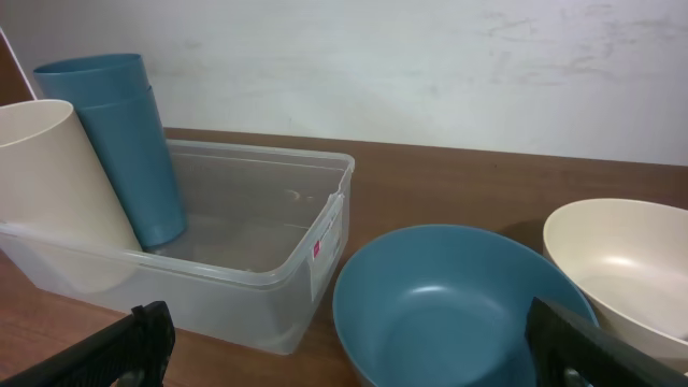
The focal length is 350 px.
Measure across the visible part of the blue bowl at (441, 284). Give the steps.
Actual span ~ 16.5 cm
Opposite edges: (333, 305), (589, 305)
Span in pixels = 589 - 333 = 256 px
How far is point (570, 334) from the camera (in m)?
0.08
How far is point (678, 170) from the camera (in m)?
0.50
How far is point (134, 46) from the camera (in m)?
0.70
